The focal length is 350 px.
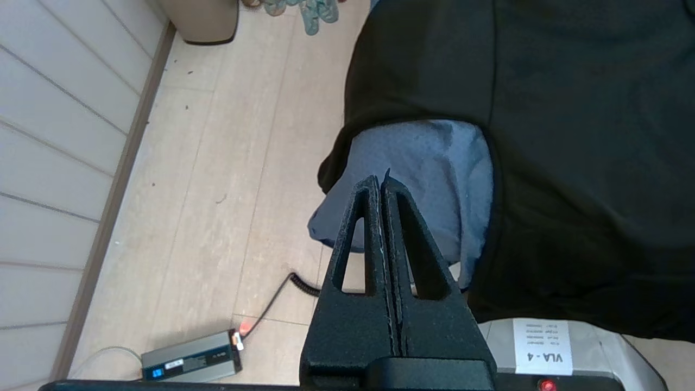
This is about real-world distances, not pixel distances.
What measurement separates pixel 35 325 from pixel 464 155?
3.638ft

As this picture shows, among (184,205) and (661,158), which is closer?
(661,158)

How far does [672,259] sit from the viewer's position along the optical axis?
1.212 ft

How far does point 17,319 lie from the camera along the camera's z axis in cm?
83.9

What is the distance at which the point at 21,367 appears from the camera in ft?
2.87

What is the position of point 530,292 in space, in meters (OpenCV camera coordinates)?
(0.233, 0.117, 0.449)

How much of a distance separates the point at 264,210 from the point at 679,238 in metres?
0.87

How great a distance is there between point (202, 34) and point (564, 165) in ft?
3.62

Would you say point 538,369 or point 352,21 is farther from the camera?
point 352,21

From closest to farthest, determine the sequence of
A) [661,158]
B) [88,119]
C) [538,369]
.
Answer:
1. [661,158]
2. [538,369]
3. [88,119]

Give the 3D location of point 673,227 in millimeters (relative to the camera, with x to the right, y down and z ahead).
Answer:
(338, 27, 364)

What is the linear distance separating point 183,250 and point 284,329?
367mm

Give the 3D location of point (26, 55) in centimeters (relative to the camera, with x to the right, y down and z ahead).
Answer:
(-68.0, -30.8, 74.2)

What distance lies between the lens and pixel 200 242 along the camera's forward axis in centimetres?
100.2

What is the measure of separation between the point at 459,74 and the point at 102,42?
3.173 ft

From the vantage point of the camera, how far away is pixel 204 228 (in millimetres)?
1009

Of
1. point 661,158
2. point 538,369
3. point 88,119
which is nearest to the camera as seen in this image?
point 661,158

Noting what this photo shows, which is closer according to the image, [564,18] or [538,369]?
[564,18]

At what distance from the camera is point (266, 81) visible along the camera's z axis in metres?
1.09

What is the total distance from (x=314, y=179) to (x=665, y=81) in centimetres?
77.2

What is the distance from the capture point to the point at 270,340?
931 mm

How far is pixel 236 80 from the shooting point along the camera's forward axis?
1.10 meters

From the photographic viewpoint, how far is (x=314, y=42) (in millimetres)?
1104
